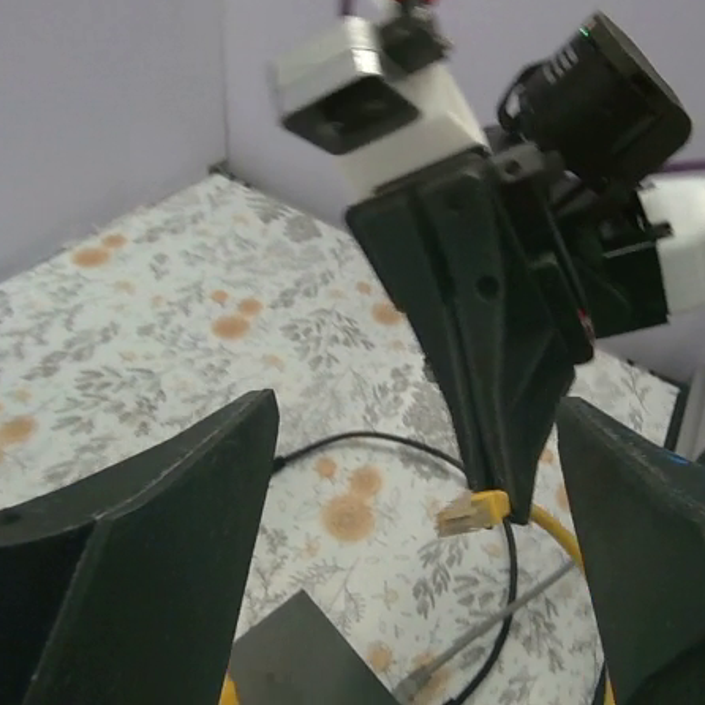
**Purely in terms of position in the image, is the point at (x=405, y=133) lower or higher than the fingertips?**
In the image, the point at (x=405, y=133) appears higher than the fingertips.

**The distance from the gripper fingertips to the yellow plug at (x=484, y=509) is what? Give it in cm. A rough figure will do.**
6 centimetres away.

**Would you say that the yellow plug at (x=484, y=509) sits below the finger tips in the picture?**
Yes.

